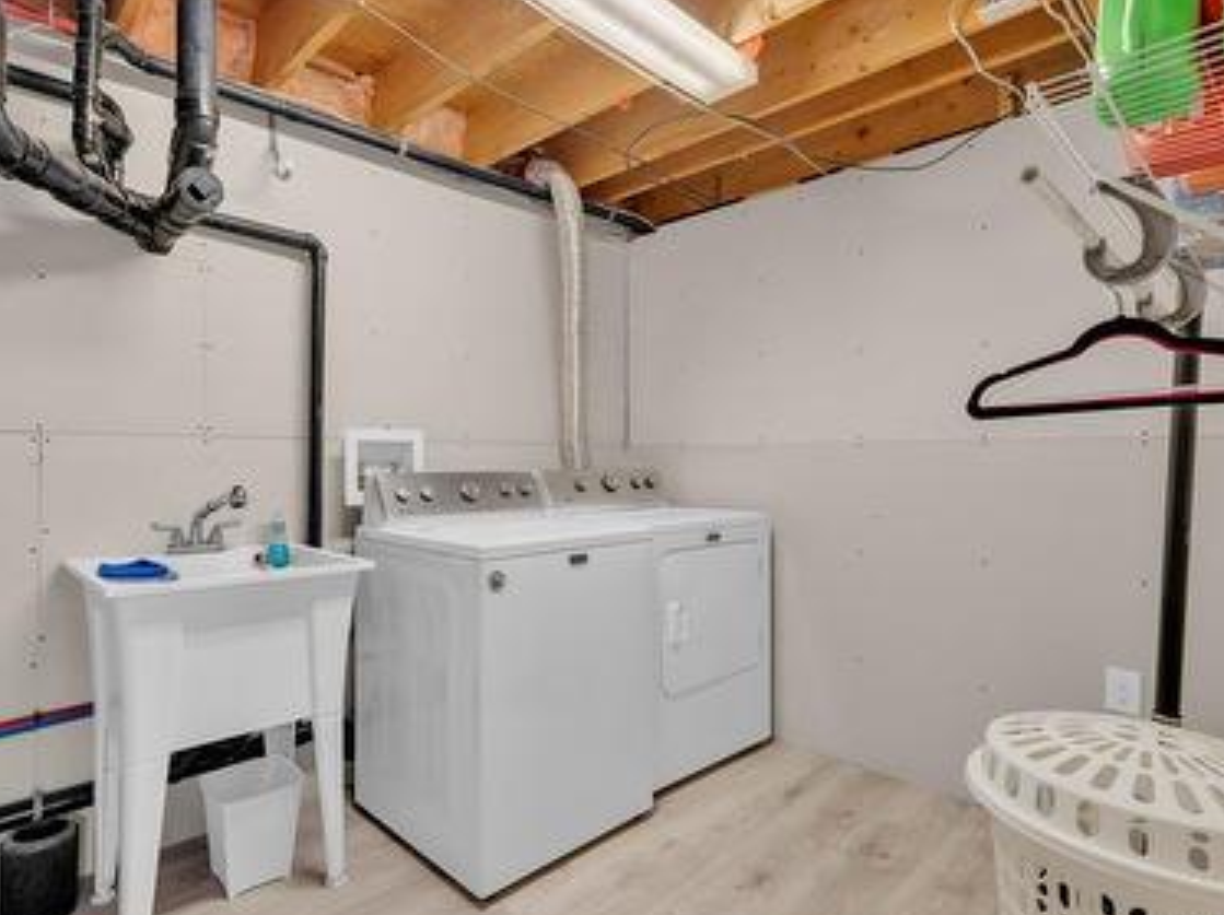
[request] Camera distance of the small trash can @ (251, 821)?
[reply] About 1721 mm.
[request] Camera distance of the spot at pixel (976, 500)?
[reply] About 2084 mm.
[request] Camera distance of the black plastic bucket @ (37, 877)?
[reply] About 1574 mm.
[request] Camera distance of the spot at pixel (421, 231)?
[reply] About 2345 mm.
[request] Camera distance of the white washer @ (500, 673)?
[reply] About 1667 mm.
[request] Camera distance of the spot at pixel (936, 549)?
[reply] About 2157 mm.
